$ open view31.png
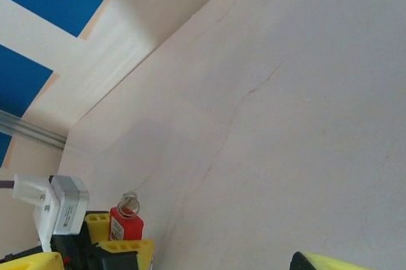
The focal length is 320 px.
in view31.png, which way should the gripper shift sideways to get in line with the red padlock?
left
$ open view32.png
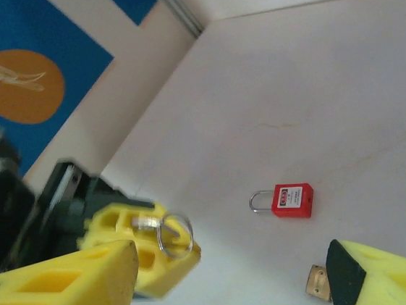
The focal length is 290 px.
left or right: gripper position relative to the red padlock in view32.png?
left
